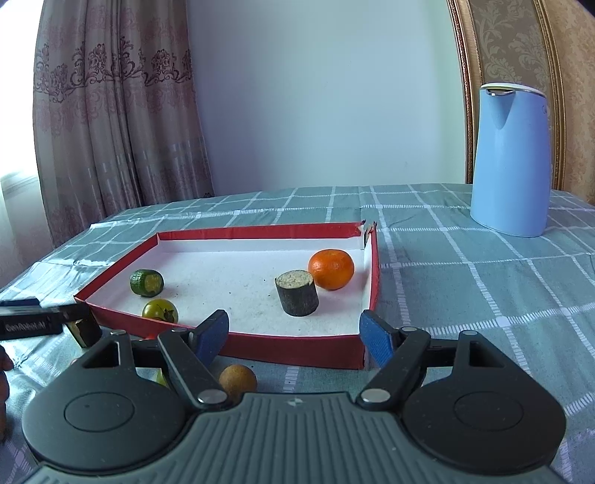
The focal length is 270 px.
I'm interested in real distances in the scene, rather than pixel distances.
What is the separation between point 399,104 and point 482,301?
3.004 feet

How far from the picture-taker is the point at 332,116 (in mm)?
1022

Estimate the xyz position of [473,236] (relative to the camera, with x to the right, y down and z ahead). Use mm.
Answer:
(258, -17, 340)

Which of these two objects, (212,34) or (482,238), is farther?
(212,34)

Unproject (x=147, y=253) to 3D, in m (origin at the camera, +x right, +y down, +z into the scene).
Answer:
(-0.220, 0.008, 0.378)

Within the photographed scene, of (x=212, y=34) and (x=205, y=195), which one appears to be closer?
(x=212, y=34)

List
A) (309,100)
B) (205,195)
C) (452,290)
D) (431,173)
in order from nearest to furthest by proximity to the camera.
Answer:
(452,290) < (431,173) < (309,100) < (205,195)

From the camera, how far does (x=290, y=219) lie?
18.63 inches

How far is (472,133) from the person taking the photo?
725mm

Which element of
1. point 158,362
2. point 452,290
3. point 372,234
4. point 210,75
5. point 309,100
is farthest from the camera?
point 210,75

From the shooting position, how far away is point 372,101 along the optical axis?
92.7 cm

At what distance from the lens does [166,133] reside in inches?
45.55

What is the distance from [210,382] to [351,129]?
110.3cm

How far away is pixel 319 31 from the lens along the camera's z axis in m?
0.872

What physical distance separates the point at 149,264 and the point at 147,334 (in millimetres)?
181

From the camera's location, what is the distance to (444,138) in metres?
0.862

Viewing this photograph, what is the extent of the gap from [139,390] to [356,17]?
121.6 centimetres

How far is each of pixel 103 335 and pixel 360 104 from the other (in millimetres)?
1068

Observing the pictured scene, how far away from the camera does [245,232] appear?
1.205 feet

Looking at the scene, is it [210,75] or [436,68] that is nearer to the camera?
[436,68]

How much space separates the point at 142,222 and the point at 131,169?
2.005 feet

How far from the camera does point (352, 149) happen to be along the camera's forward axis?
104.7 centimetres

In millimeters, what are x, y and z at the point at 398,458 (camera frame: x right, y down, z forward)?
(19, 38, 37)
